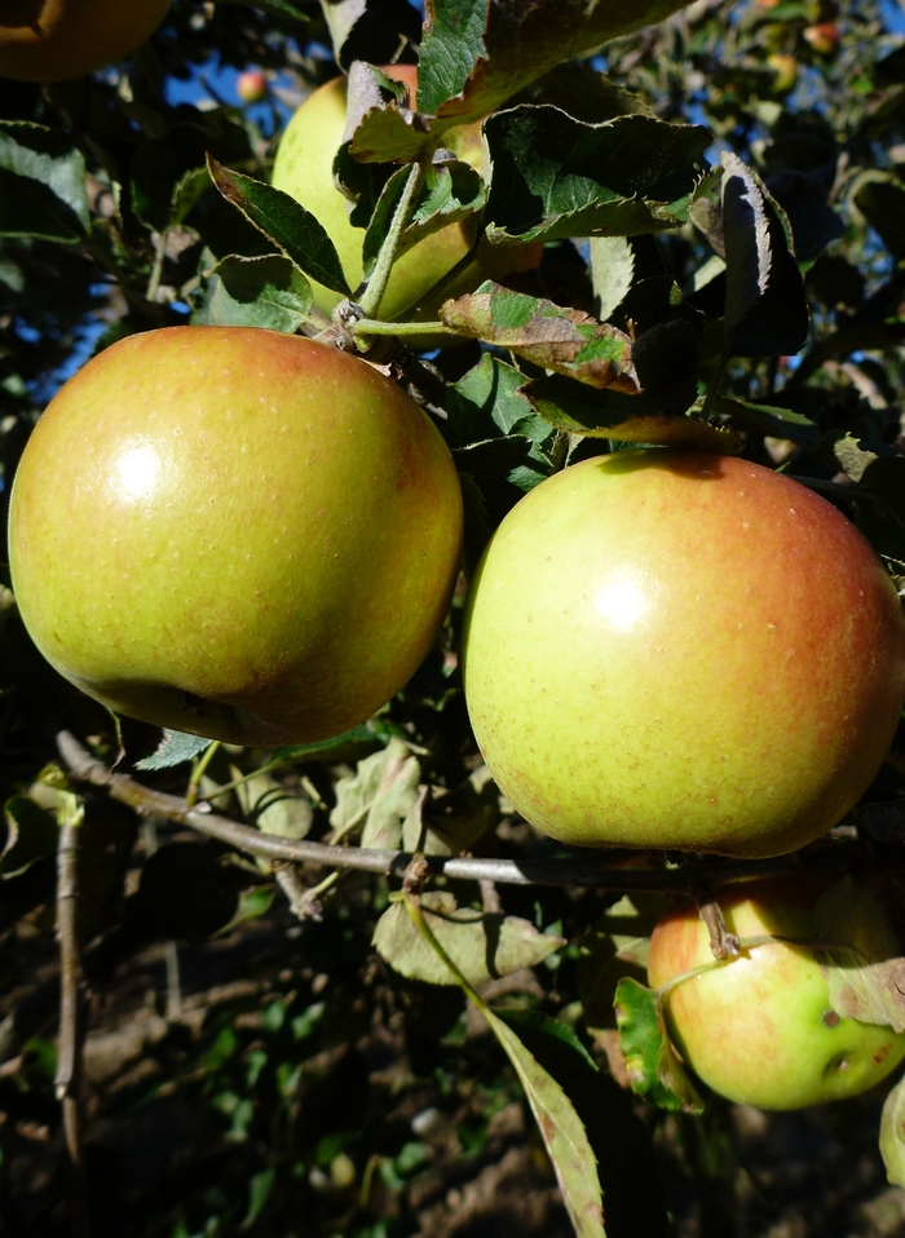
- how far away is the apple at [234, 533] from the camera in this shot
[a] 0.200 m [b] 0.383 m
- a
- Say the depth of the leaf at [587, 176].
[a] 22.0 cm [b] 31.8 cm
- a
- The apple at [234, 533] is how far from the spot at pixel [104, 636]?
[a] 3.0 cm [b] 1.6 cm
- a
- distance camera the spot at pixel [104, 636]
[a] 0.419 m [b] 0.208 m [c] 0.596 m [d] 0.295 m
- b
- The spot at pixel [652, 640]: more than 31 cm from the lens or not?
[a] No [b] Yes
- a
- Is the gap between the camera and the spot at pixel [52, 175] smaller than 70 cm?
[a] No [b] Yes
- b
